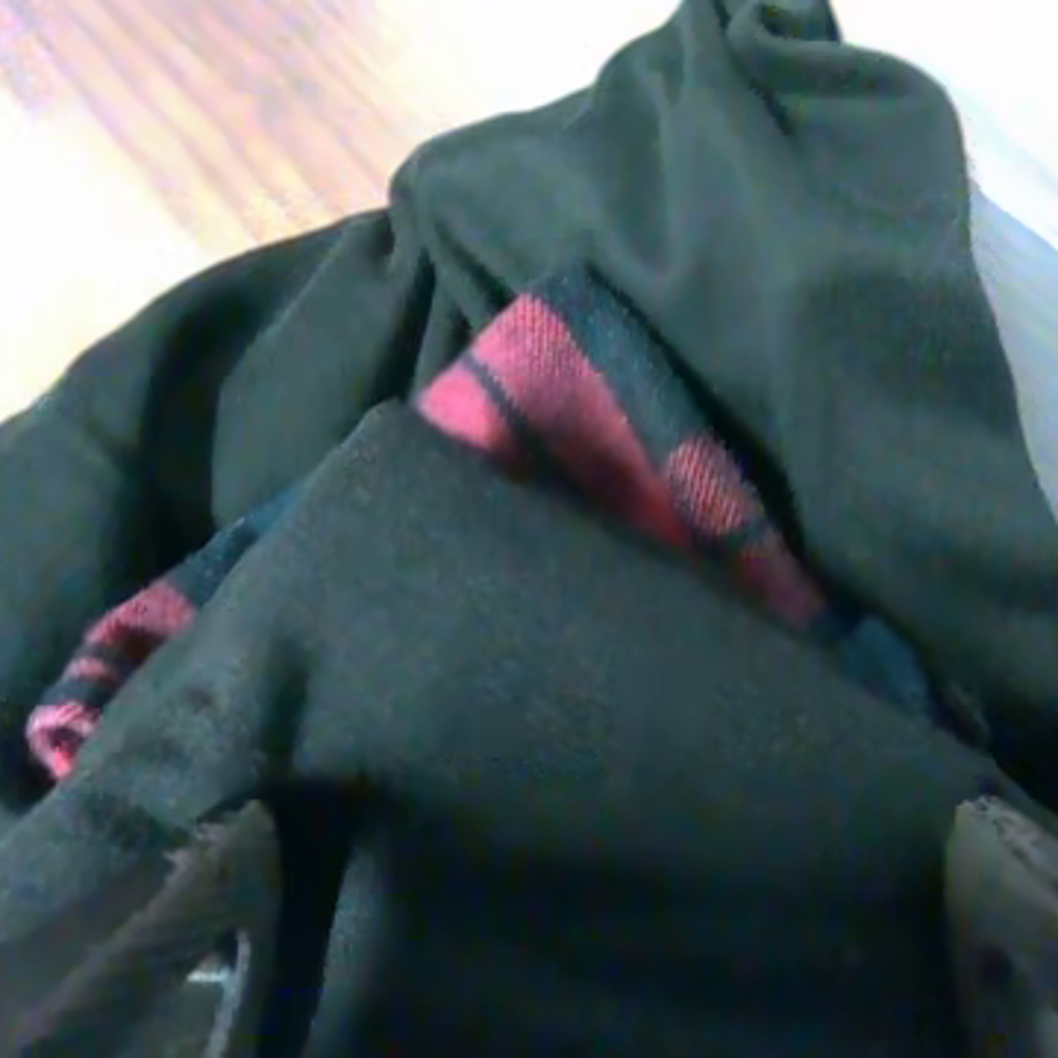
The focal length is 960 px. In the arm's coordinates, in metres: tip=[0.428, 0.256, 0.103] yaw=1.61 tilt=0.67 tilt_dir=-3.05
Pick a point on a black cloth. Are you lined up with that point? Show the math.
Black cloth: at (648, 556)
Where the gripper would land if it went straight down: (609, 875)
Gap right in the image: about 0.004 m
Gap up in the image: about 0.031 m
Image right, in the arm's axes = (cos(yaw), sin(yaw)) = (cos(1.61), sin(1.61)) = (-0.039, 0.999)
Image up, in the arm's axes = (-sin(yaw), cos(yaw)) = (-0.999, -0.039)
Move = gap right * image right + gap up * image up = 0.004 * (-0.039, 0.999) + 0.031 * (-0.999, -0.039) = (-0.031, 0.003) m
Goal = tip + move = (0.428, 0.256) + (-0.031, 0.003) = (0.397, 0.259) m
Distance to move = sqrt((-0.031)^2 + 0.003^2) = 0.031 m
Lined up (within 0.02 m)? 0.031 >= 0.02, so no
